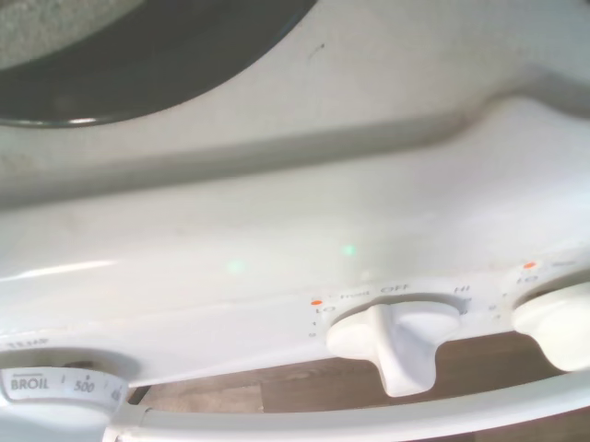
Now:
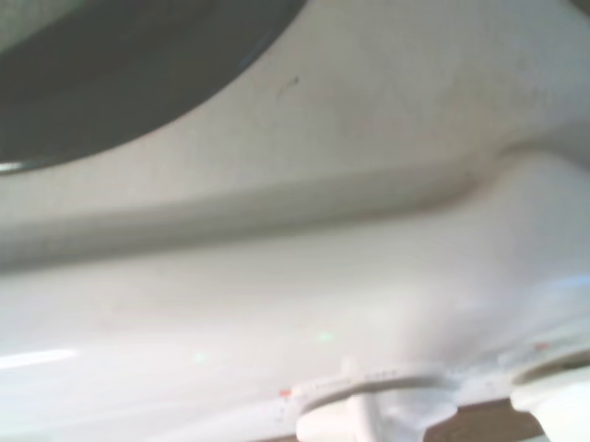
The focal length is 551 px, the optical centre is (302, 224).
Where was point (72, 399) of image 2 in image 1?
[153, 295]
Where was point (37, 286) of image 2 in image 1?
[129, 205]
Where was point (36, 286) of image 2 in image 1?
[128, 205]
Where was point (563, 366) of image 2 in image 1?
[554, 286]
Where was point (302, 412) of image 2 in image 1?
[332, 323]
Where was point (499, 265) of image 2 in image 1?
[484, 187]
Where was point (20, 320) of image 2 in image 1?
[118, 230]
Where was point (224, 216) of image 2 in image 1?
[266, 155]
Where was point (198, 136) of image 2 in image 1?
[245, 92]
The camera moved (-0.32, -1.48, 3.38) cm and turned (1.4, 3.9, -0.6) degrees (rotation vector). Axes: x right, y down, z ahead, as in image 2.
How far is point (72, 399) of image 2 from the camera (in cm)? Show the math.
Match in image 1: (153, 295)
Lens distortion: small
With the camera's turn undone = (153, 295) rotated by (-1.4, -3.9, 0.6) degrees = (110, 309)
Shift in y = 309 - 399 = -90 px
Pixels from centre = 309 - 224 = 85 px
Depth = (focal length * move down - pixels from centre * move ahead) / shift = (551 * (-1.48) - 85 * 3.38) / (-90) = (-815.48 - 287.3) / (-90) = -1102.78 / (-90) = 12.3 cm
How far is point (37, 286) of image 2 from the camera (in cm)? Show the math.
Match in image 1: (129, 205)
Lens distortion: small
With the camera's turn undone = (129, 205) rotated by (-1.4, -3.9, 0.6) degrees = (87, 216)
Shift in y = 216 - 286 = -70 px
Pixels from centre = 216 - 224 = -8 px
Depth = (focal length * move down - pixels from centre * move ahead) / shift = (551 * (-1.48) - (-8) * 3.38) / (-70) = (-815.48 - (-27.04)) / (-70) = -788.44 / (-70) = 11.3 cm
